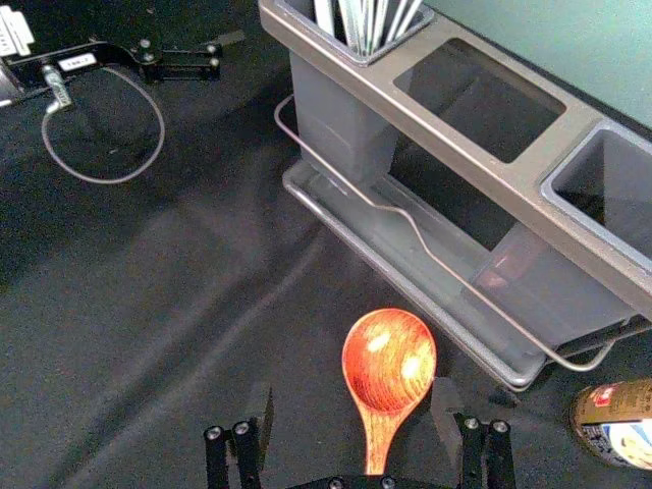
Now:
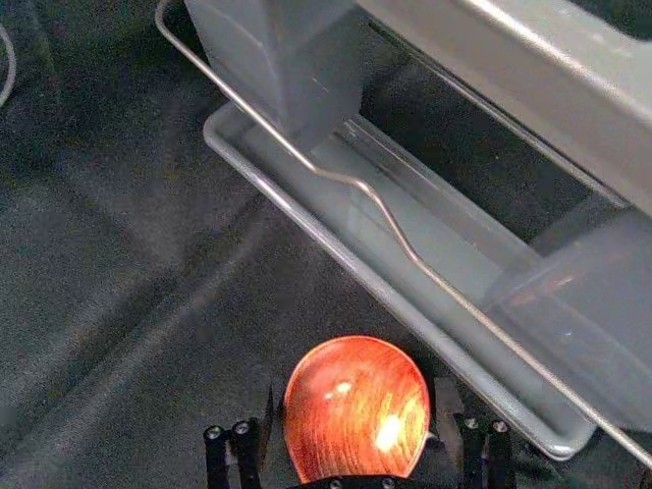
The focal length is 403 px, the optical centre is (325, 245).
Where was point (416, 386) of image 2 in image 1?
[427, 340]
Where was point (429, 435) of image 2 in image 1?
[435, 376]
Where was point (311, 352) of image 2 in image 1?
[360, 320]
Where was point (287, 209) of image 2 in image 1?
[341, 232]
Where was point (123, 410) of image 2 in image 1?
[232, 359]
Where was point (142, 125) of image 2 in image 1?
[235, 175]
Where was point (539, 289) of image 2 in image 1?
[492, 263]
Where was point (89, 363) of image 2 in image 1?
[207, 329]
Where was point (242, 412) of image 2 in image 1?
[312, 361]
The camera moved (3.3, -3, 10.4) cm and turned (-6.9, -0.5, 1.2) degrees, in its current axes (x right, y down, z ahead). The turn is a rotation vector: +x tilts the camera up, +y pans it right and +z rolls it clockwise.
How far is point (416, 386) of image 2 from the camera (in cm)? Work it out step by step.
Same point in image 1: (427, 340)
Lens distortion: small
Without the rotation = (427, 340) rotated by (6.9, 0.5, -1.2) degrees = (430, 288)
Parallax in y = 288 - 386 = -98 px
Pixels from centre = 288 - 245 = 43 px
Depth = (focal length · move down - pixels from centre · move ahead) / parallax = (403 · (-3) - 43 · 10.4) / (-98) = (-1209 - 447.2) / (-98) = -1656.2 / (-98) = 16.9 cm
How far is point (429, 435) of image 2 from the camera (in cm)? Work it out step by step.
Same point in image 1: (435, 376)
Lens distortion: small
Without the rotation = (435, 376) rotated by (6.9, 0.5, -1.2) degrees = (438, 322)
Parallax in y = 322 - 435 = -113 px
Pixels from centre = 322 - 245 = 77 px
Depth = (focal length · move down - pixels from centre · move ahead) / parallax = (403 · (-3) - 77 · 10.4) / (-113) = (-1209 - 800.8) / (-113) = -2009.8 / (-113) = 17.8 cm
